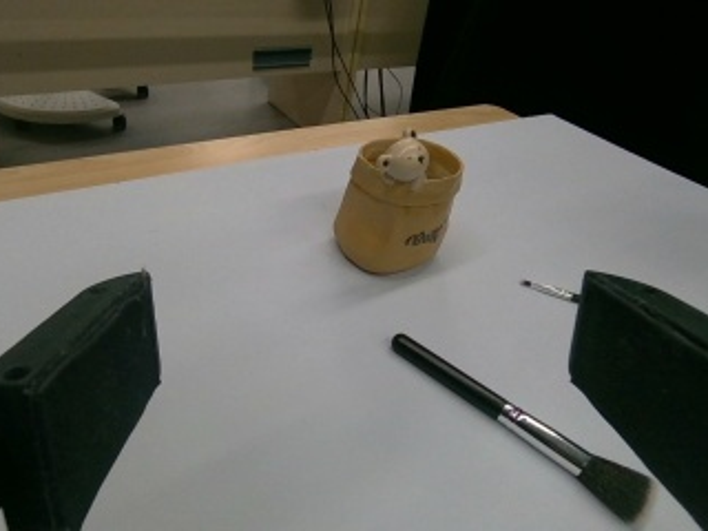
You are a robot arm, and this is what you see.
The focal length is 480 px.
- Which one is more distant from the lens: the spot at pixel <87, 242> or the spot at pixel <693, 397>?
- the spot at pixel <87, 242>
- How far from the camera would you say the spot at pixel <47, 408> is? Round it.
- around 0.06 m
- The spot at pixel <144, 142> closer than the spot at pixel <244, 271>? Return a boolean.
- false
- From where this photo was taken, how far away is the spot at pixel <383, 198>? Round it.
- around 0.32 m
